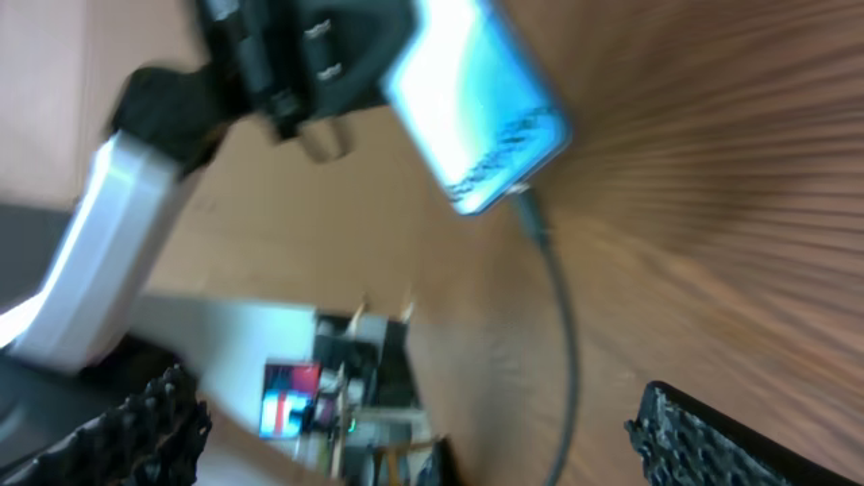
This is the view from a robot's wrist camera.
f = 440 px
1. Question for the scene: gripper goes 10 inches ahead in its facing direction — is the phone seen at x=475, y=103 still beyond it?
No
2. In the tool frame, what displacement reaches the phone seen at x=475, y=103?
1.9 centimetres to the right, then 4.8 centimetres up, then 11.4 centimetres forward
